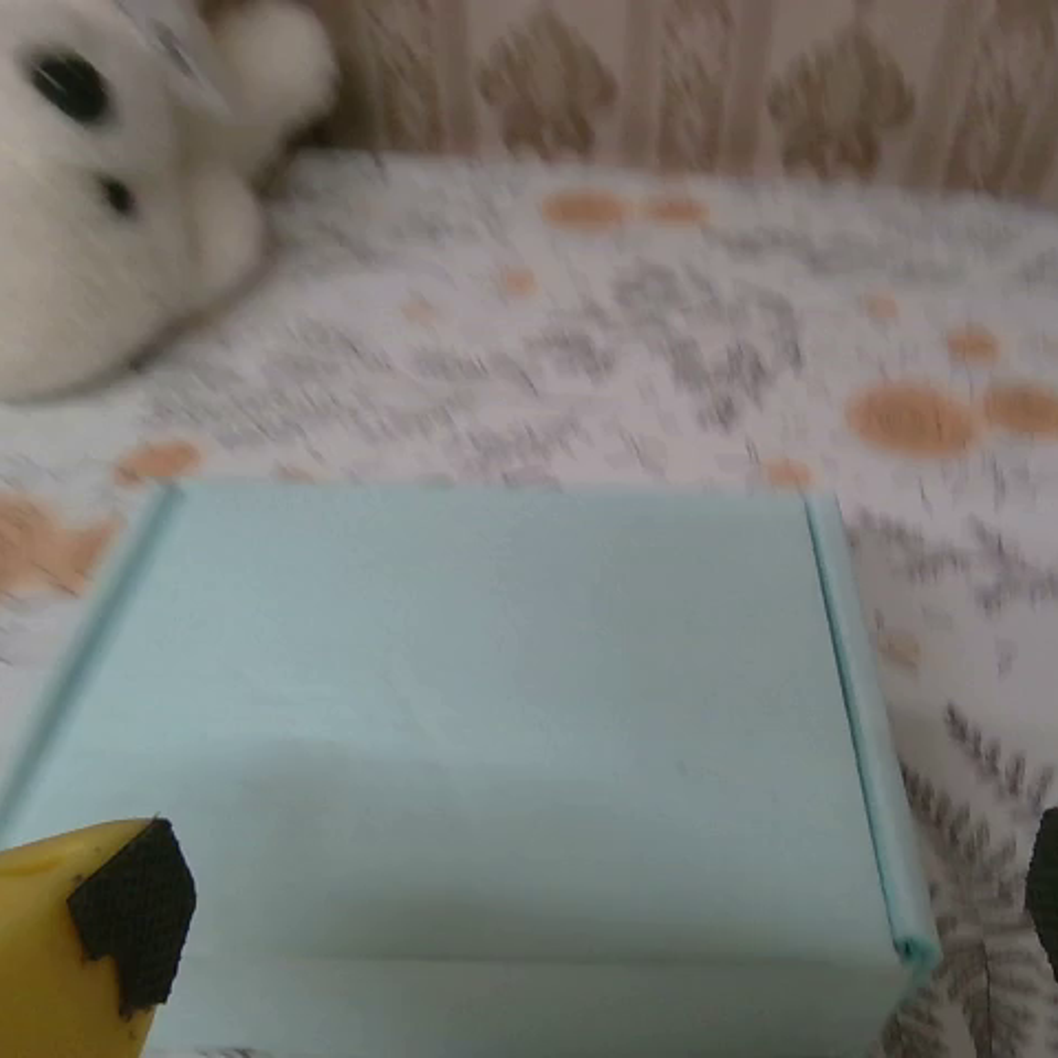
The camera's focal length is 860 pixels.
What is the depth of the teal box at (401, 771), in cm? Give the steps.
Real span ≈ 15.1 cm
Opposite edges: (10, 761), (900, 786)
Span in the image = √((900 − 10)² + (786 − 761)²) = 890 px
Depth = focal length × real span / span in the image = 860 × 15.1 / 890 = 14.6 cm
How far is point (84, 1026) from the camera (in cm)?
7.6
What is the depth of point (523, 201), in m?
0.384
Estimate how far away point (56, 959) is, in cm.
7.3
